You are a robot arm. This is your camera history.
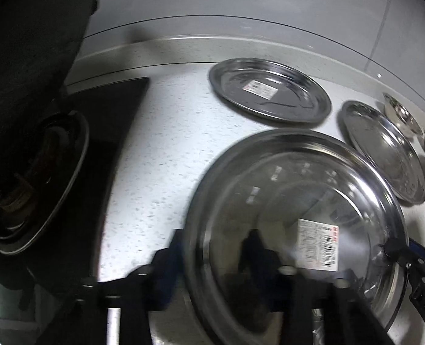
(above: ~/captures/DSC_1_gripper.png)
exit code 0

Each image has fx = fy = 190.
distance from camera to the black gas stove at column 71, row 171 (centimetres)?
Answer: 14.6 cm
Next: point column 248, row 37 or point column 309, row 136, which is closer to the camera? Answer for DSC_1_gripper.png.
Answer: Point column 309, row 136
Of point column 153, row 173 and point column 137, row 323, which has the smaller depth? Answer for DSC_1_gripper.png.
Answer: Point column 137, row 323
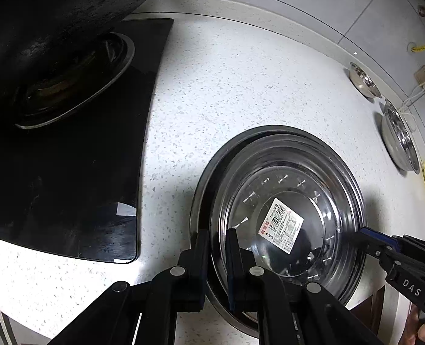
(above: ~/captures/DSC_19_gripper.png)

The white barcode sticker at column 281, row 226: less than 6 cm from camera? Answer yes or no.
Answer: No
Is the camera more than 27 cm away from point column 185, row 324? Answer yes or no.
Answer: No
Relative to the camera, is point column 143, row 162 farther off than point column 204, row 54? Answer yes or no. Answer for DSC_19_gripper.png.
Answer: No
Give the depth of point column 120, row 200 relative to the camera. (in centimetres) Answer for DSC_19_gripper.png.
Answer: 13.6 cm
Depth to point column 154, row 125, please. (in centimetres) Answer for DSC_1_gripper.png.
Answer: 19.0 cm
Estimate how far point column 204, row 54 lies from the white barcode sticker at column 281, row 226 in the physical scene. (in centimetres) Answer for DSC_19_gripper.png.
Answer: 25.1 cm
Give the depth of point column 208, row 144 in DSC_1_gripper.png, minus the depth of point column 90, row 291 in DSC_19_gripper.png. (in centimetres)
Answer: 7.1 cm
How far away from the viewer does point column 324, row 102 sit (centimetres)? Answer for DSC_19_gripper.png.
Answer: 26.3 cm
